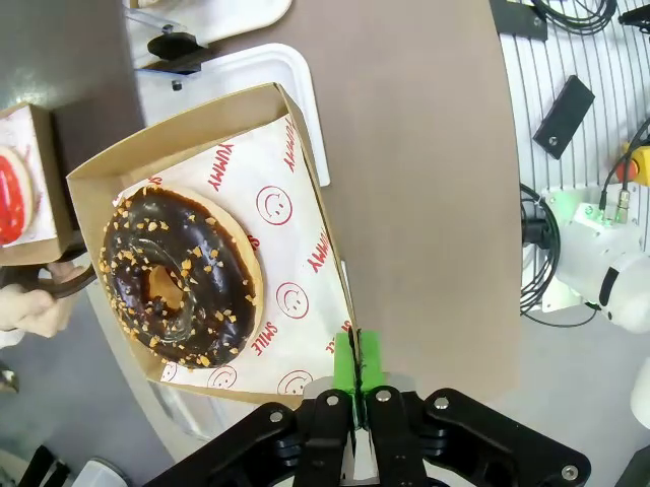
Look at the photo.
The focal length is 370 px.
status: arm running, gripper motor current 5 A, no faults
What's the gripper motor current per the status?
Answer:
5 A
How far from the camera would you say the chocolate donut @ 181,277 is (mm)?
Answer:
Close to 144 mm.
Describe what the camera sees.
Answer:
A wrist-camera view of a workspace with food in open cardboard boxes on a brown surface, a gripper at the bottom edge, and white robot hardware and black cables on the right.
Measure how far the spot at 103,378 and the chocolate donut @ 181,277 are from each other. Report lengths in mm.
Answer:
I'd say 2316 mm.
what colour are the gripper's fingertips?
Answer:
Green
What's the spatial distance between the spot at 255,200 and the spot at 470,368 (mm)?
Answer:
Just about 512 mm.
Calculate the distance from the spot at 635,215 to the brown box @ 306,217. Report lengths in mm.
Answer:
Just about 722 mm.
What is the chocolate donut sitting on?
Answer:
Printed paper in a cardboard box
